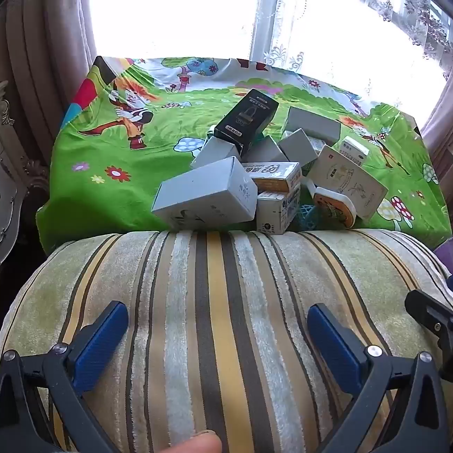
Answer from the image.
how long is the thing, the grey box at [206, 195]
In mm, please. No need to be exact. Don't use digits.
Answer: ninety-two millimetres
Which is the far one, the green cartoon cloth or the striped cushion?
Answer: the green cartoon cloth
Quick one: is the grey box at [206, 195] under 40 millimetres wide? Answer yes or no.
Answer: no
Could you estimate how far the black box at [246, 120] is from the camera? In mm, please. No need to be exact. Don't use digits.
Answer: two hundred eleven millimetres
